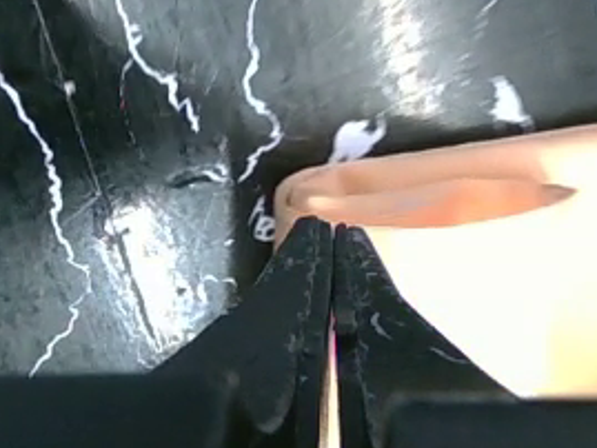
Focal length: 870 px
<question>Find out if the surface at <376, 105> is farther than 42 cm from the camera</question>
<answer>No</answer>
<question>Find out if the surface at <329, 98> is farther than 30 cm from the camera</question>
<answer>No</answer>
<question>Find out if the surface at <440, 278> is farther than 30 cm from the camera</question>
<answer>No</answer>
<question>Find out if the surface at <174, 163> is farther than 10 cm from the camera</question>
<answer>Yes</answer>
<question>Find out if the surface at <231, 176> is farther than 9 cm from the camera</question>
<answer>Yes</answer>
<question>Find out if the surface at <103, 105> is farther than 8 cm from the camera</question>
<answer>Yes</answer>
